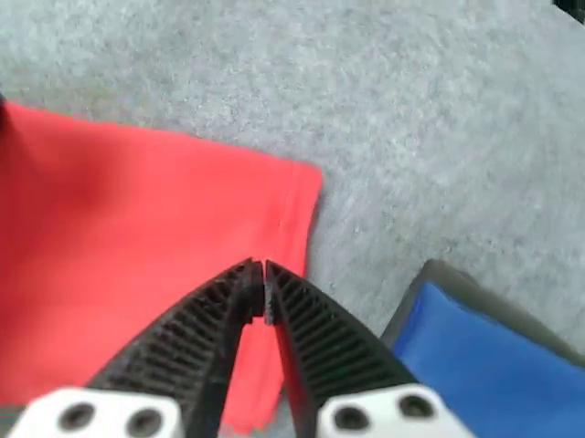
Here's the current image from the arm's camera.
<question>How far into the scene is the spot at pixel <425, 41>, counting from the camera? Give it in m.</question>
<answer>About 0.249 m from the camera.</answer>
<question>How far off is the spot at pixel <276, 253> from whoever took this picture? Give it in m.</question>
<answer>0.234 m.</answer>
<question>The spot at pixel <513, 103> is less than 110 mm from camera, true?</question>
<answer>No</answer>
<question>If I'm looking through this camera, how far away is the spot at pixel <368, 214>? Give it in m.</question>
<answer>0.243 m or so.</answer>
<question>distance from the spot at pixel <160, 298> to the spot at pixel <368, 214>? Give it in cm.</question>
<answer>Around 12.6 cm, point to point.</answer>
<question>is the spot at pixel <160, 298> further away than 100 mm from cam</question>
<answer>Yes</answer>
